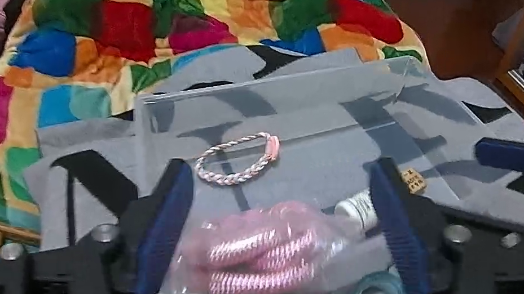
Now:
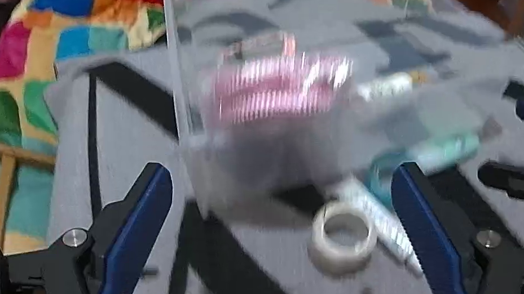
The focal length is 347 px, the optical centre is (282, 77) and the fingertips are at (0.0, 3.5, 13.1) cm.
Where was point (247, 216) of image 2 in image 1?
out of view
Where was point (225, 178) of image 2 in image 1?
out of view
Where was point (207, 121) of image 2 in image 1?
[183, 284]
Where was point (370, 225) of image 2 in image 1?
out of view
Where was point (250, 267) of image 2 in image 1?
out of view
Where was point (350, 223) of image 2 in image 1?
out of view
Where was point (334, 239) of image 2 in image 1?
out of view
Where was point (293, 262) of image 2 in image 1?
out of view
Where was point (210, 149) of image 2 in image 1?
out of view
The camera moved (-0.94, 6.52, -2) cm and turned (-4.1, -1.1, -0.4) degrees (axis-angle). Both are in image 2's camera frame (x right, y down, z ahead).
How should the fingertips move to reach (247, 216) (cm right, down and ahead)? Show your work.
Match in image 1: out of view, so can't triangulate
Depth by eye ≈ 20.4 cm
Right of the camera ≈ -2.2 cm
Down from the camera ≈ 8.7 cm
From the fingertips = (right, down, depth) − fingertips = (-2.2, 8.7, 20.4) − (0.0, 3.5, 13.1) = (-2.2, 5.2, 7.3) cm
If I closed now, would that point be between the fingertips? no
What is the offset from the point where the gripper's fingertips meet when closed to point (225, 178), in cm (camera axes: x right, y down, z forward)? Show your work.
Match in image 1: out of view, so can't triangulate
Depth by eye ≈ 18.5 cm
Right of the camera ≈ -3.2 cm
Down from the camera ≈ 5.6 cm
From the fingertips = (right, down, depth) − fingertips = (-3.2, 5.6, 18.5) − (0.0, 3.5, 13.1) = (-3.2, 2.1, 5.4) cm
If I closed now, would that point be between the fingertips? no
